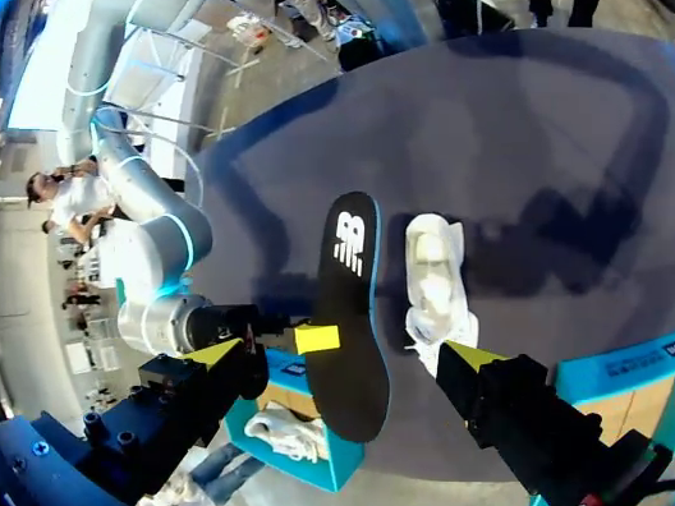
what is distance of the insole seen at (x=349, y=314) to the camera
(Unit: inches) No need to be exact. 10 inches
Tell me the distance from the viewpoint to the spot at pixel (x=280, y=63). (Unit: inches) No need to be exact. 64 inches
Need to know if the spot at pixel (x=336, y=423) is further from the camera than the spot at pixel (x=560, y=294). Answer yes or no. no
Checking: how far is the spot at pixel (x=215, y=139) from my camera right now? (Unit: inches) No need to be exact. 80 inches
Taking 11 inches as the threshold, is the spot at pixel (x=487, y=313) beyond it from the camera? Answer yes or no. yes
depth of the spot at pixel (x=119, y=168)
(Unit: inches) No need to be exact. 14 inches
